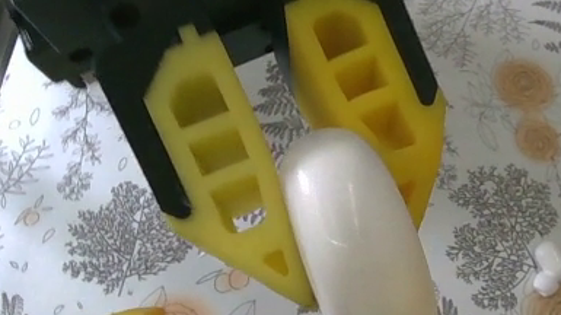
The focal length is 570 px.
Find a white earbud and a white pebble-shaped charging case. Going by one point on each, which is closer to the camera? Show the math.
White earbud: at (547, 267), depth ≈ 28.9 cm
White pebble-shaped charging case: at (351, 250), depth ≈ 9.6 cm
Depths: 9.6 < 28.9
Closer to the camera: white pebble-shaped charging case
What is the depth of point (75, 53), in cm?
12.8
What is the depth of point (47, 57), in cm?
12.9
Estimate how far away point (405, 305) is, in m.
0.10
